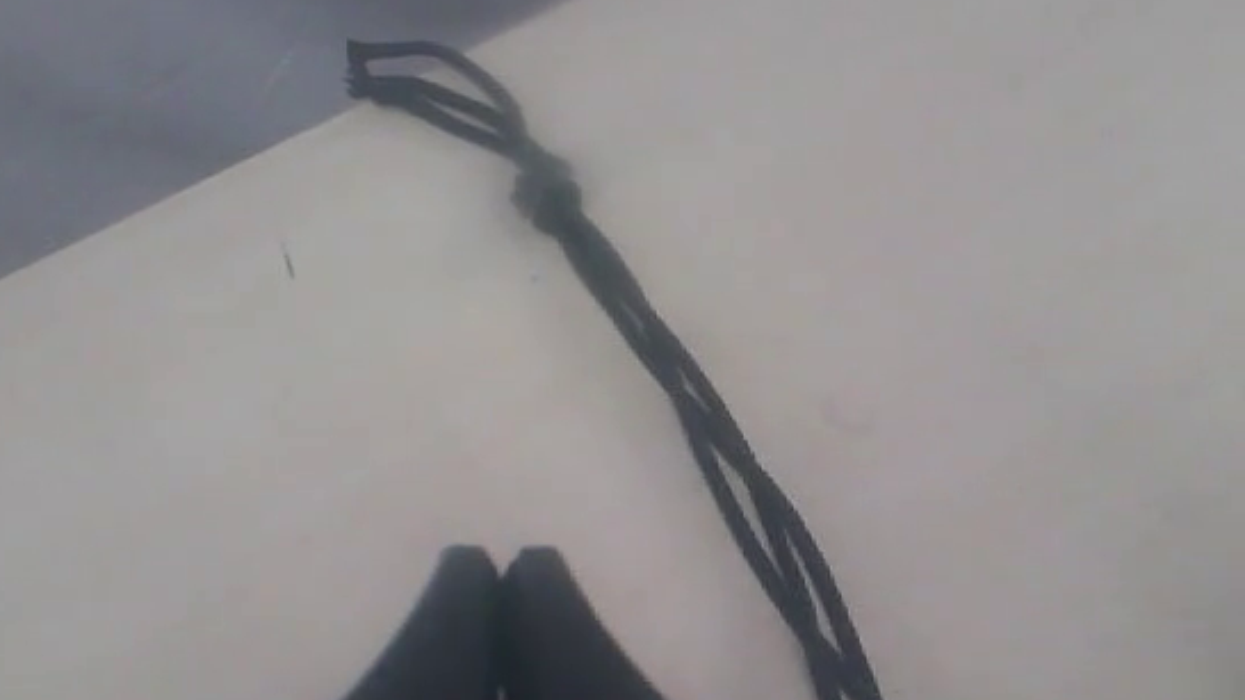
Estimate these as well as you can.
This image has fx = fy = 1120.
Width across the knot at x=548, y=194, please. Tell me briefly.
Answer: The span of the knot at x=548, y=194 from edge to edge is 3.1 cm.
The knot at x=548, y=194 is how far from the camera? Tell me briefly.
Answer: The camera sees the knot at x=548, y=194 at a depth of 52.4 cm.
